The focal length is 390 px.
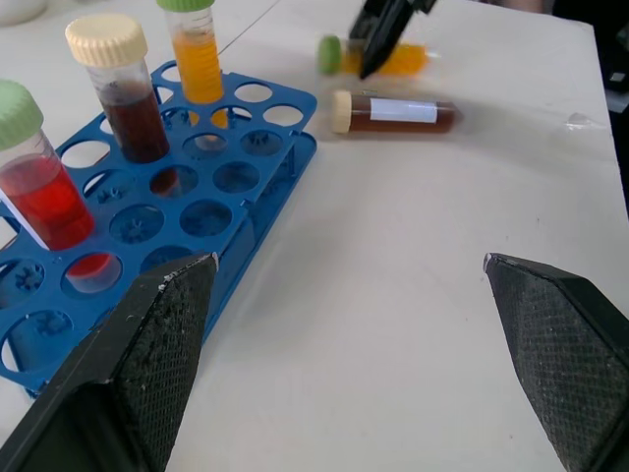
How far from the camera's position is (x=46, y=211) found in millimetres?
184

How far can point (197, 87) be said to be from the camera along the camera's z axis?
0.895 ft

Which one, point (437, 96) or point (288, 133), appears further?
point (437, 96)

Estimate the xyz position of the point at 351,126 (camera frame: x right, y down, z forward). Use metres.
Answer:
(0.030, -0.093, 0.324)

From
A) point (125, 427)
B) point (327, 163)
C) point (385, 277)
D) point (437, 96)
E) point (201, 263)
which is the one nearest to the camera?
point (125, 427)

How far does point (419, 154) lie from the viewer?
1.075 feet

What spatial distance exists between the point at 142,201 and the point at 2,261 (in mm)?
74

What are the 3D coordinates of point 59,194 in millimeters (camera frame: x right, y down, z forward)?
(-123, -21, 184)

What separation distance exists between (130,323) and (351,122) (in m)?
0.286

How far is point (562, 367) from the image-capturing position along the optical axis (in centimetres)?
7.0

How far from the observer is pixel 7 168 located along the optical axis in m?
0.159

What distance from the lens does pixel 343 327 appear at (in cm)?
22.3

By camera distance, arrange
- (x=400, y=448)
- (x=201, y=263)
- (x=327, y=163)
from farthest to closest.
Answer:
(x=327, y=163) > (x=400, y=448) > (x=201, y=263)

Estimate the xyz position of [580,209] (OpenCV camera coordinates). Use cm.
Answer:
(20.4, -2.1, 29.5)

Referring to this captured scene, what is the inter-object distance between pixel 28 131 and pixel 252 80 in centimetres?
17.7

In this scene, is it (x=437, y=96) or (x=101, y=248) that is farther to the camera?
(x=437, y=96)

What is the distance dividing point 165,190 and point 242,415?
0.138m

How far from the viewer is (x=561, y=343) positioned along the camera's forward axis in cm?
7.0

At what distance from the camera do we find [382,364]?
0.694 feet

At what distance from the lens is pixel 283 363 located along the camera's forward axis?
8.23 inches

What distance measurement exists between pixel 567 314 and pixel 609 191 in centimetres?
31.4

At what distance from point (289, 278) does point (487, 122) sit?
252 millimetres

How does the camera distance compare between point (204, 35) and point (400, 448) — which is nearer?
point (400, 448)
